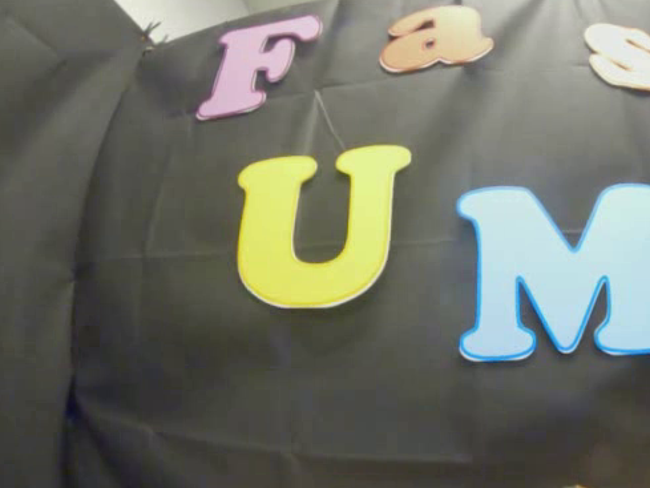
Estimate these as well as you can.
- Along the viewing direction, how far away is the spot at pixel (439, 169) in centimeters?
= 72
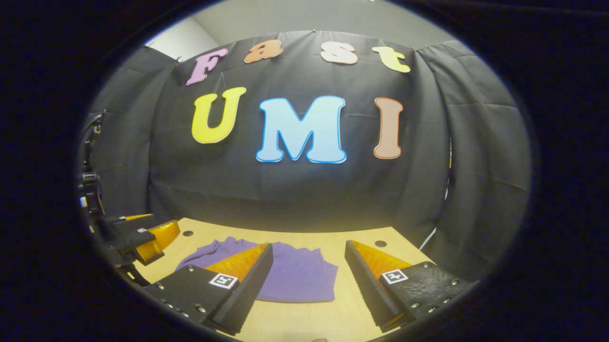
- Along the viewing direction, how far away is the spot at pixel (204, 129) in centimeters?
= 56
